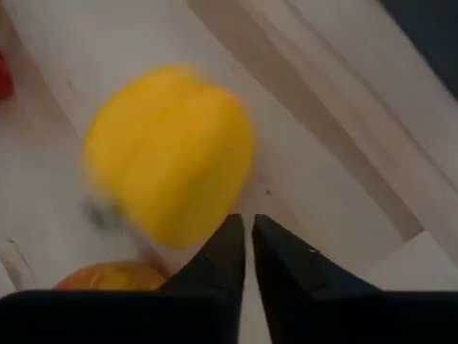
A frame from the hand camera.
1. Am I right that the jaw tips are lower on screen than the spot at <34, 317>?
No.
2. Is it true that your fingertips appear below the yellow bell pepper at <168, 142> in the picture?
Yes.
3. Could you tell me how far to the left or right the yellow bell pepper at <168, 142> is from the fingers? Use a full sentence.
Lining my fingers up with the yellow bell pepper at <168, 142> takes a sideways move of 32 mm to the left.
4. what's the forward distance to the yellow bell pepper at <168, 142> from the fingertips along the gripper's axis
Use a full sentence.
Counting only the direction the gripper points, the yellow bell pepper at <168, 142> is ahead of the jaw tips by 22 mm.
